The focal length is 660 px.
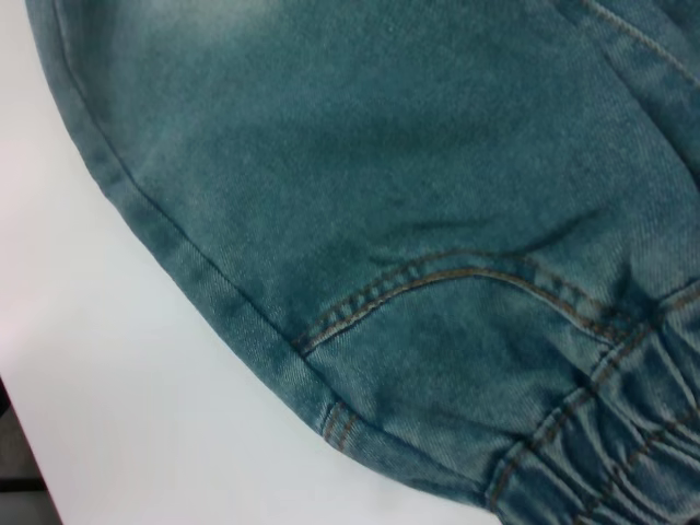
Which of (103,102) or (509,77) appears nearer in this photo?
(509,77)

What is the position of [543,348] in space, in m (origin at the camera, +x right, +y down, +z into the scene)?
(0.059, 0.027, 0.211)

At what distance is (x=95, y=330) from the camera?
0.934 feet

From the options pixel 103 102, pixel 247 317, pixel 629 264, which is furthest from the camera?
pixel 103 102

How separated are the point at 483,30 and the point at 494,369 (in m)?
0.116

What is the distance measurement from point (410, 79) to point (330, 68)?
0.033 m

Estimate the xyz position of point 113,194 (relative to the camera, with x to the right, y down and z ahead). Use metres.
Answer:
(-0.107, -0.031, 0.294)

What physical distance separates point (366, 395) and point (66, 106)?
0.208m

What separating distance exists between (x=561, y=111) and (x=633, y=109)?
2.2 cm

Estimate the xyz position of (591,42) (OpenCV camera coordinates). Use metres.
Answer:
(0.078, -0.074, 0.223)

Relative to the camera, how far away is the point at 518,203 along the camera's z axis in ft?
0.724

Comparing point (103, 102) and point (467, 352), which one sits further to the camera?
point (103, 102)

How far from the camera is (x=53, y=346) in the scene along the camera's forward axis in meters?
0.291

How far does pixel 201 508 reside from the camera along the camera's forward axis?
9.68 inches

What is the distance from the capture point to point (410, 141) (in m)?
0.237

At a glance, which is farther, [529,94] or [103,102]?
[103,102]

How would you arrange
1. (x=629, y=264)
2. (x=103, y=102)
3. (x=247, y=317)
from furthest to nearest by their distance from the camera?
(x=103, y=102), (x=247, y=317), (x=629, y=264)

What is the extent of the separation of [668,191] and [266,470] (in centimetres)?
16.5

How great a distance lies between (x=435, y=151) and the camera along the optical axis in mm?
234

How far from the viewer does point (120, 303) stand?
0.283m

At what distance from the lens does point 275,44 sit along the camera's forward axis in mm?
263

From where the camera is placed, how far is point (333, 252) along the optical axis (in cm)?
24.2
